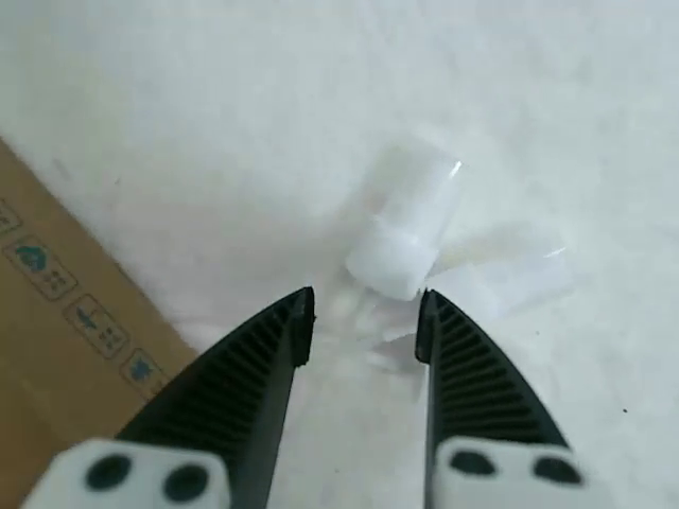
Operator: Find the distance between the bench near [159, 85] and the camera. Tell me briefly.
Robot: It's about 158mm away.
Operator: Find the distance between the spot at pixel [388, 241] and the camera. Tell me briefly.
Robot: It's about 159mm away.
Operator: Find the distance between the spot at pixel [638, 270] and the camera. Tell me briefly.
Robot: It's about 160mm away.
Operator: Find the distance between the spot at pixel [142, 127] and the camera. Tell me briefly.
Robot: It's about 162mm away.
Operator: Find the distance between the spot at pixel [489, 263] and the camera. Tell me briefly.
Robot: It's about 163mm away.
